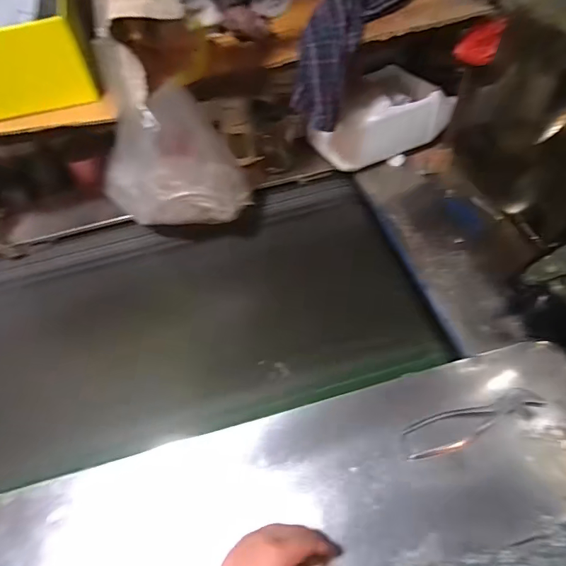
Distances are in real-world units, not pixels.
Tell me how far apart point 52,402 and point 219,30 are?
27.32 inches

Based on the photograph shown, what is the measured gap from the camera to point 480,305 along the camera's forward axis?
670 mm

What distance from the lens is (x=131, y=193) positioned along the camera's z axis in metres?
0.736

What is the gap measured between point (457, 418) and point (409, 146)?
0.561 metres

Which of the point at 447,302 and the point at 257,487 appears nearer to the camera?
the point at 257,487

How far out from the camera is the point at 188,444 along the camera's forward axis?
0.555 meters

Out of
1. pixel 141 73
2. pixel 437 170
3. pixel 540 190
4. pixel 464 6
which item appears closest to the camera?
pixel 141 73

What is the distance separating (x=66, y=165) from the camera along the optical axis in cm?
91.1

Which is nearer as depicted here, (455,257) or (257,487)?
(257,487)

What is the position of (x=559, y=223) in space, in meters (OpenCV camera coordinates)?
(0.519, -0.112, 0.779)

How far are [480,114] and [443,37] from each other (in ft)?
0.644

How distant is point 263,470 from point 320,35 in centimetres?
63.9

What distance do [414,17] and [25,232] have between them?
84.6 cm

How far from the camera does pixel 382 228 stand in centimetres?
81.2

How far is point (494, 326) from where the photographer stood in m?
0.645

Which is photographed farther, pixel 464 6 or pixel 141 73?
pixel 464 6

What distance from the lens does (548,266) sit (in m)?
0.687

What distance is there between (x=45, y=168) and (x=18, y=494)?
652 mm

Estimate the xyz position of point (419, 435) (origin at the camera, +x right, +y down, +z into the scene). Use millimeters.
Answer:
(182, 203, 552)

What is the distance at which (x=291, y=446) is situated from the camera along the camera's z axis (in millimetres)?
564

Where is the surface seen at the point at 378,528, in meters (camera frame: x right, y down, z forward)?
(0.115, 0.295, 0.498)

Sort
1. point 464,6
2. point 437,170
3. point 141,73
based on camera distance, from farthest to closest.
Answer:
point 437,170 > point 464,6 > point 141,73

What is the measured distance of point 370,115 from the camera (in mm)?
793
